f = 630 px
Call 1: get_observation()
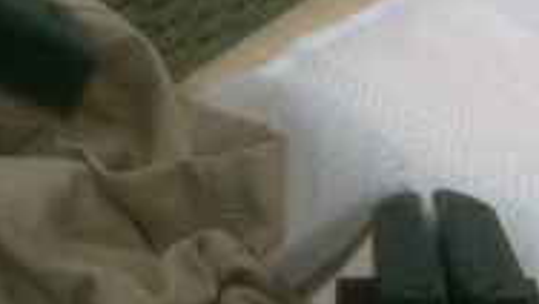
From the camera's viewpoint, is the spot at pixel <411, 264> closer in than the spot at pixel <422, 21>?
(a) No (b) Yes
b
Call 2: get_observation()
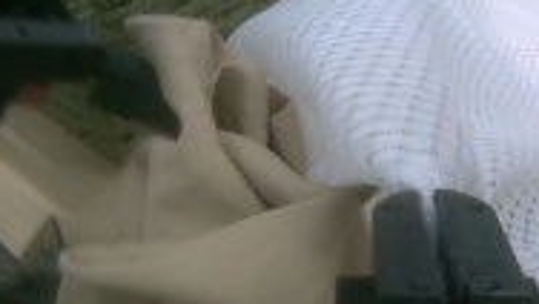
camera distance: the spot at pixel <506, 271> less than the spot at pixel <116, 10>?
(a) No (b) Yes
b
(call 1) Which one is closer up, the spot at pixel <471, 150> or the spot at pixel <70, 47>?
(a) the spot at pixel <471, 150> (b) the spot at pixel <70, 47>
b
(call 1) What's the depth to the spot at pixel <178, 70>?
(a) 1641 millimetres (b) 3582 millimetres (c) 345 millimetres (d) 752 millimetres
c
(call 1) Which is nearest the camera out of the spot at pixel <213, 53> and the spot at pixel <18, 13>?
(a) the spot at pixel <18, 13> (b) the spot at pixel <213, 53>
a
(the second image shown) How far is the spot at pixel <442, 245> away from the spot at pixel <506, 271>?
13 millimetres
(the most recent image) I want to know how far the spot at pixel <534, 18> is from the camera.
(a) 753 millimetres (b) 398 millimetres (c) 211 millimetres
b
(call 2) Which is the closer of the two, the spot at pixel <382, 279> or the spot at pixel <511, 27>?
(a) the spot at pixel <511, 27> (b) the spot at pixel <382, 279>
b
